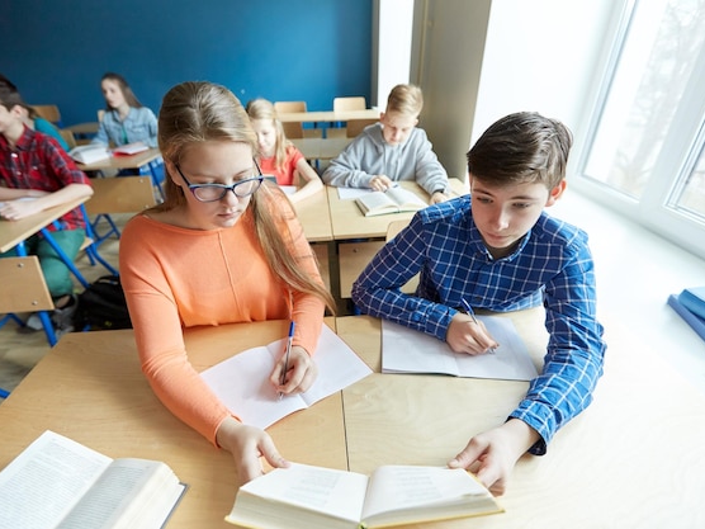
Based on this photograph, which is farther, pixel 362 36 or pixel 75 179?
pixel 362 36

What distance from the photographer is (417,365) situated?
774mm

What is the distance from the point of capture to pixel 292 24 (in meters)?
4.54

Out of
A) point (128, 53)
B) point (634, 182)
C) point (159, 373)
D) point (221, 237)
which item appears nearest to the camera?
point (159, 373)

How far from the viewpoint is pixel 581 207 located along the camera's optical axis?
5.69 feet

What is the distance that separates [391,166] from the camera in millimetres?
2218

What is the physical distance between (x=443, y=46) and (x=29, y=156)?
2.41m

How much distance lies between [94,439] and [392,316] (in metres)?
0.65

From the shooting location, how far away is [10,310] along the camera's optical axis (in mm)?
1412

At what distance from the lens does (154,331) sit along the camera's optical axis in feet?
2.45

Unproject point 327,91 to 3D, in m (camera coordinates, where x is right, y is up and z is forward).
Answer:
(-0.35, 2.35, 4.97)

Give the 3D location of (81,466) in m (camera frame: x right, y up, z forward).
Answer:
(-0.43, -0.32, 0.56)

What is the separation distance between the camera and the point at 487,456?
1.89ft

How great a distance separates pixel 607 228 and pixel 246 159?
1462 mm

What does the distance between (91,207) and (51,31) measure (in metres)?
3.99

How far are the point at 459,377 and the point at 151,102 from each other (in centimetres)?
561

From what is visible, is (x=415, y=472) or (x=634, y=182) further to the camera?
(x=634, y=182)

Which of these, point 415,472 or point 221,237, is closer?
point 415,472

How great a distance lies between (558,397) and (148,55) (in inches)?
227

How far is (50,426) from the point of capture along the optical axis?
0.65m

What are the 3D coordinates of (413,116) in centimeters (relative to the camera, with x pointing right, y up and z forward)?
(33, 81, 202)

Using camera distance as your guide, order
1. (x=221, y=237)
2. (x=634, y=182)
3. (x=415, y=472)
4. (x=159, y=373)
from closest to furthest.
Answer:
(x=415, y=472) → (x=159, y=373) → (x=221, y=237) → (x=634, y=182)

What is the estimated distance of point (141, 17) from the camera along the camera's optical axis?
4.42 meters
